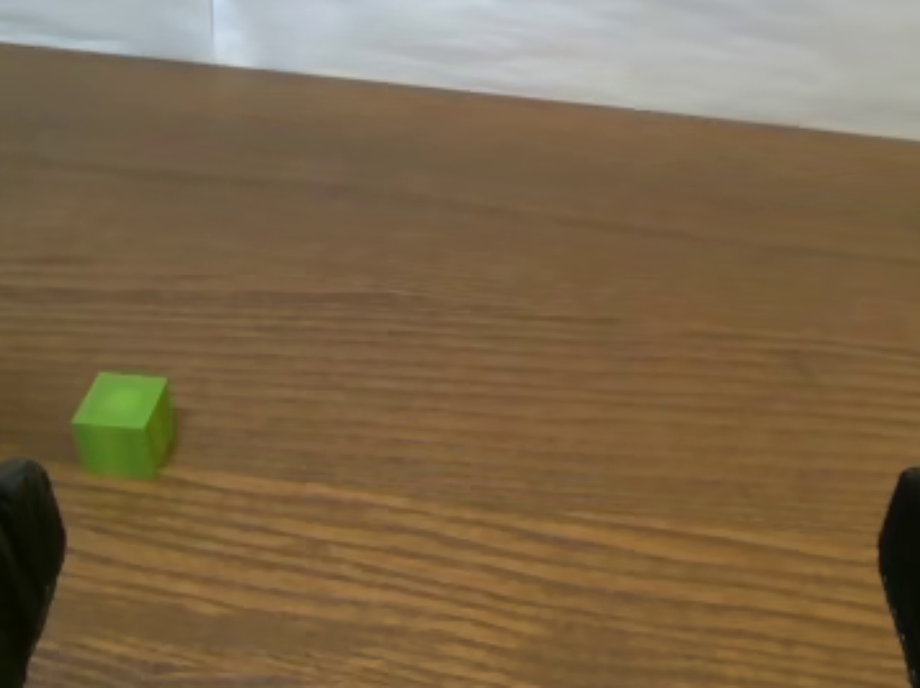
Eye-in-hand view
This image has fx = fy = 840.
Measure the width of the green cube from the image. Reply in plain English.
In reality, the green cube is 35 mm wide.
